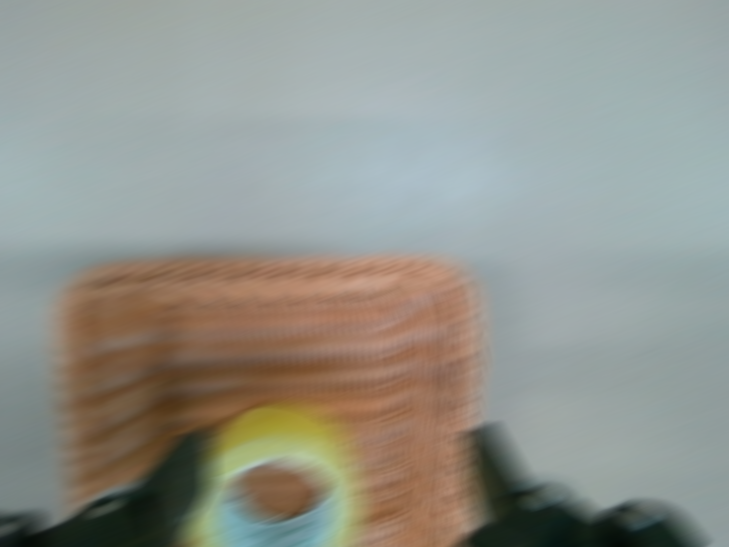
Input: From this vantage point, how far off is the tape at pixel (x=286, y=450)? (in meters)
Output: 0.271 m
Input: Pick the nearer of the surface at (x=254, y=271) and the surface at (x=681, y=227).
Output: The surface at (x=254, y=271)
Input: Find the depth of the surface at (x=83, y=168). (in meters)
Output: 0.284 m
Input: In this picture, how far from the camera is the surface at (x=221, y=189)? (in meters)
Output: 0.296 m
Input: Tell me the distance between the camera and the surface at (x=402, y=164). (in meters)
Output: 0.307 m
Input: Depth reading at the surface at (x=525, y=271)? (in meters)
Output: 0.328 m
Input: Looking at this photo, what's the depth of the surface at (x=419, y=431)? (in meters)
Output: 0.304 m
